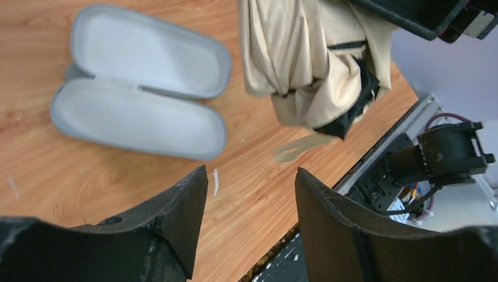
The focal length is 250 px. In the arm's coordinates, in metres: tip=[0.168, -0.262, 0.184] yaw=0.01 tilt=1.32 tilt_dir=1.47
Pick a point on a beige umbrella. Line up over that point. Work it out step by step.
Beige umbrella: pixel (315, 42)
Where the gripper would land: (187, 211)
Gap right in the image ≈ 0.000 m
Gap up in the image ≈ 0.044 m
Image right, in the arm's axes = (cos(yaw), sin(yaw)) = (cos(0.01), sin(0.01)) = (1.000, 0.010)
Image up, in the arm's axes = (-sin(yaw), cos(yaw)) = (-0.010, 1.000)
Move = gap right × image right + gap up × image up = 0.000 × (1.000, 0.010) + 0.044 × (-0.010, 1.000) = (0.000, 0.044) m
Goal = tip + move = (0.168, -0.262) + (0.000, 0.044) = (0.168, -0.218) m
Distance to move = √(0.000² + 0.044²) = 0.044 m
Already lined up (within 0.02 m)? 0.044 ≥ 0.02, so no
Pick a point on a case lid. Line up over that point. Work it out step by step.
Case lid: pixel (130, 46)
Where the gripper would land: (187, 211)
Gap right in the image ≈ -0.097 m
Gap up in the image ≈ 0.185 m
Image right, in the arm's axes = (cos(yaw), sin(yaw)) = (cos(0.01), sin(0.01)) = (1.000, 0.010)
Image up, in the arm's axes = (-sin(yaw), cos(yaw)) = (-0.010, 1.000)
Move = gap right × image right + gap up × image up = -0.097 × (1.000, 0.010) + 0.185 × (-0.010, 1.000) = (-0.099, 0.184) m
Goal = tip + move = (0.168, -0.262) + (-0.099, 0.184) = (0.069, -0.078) m
Distance to move = √((-0.099)² + 0.184²) = 0.209 m
Already lined up (within 0.02 m)? 0.209 ≥ 0.02, so no
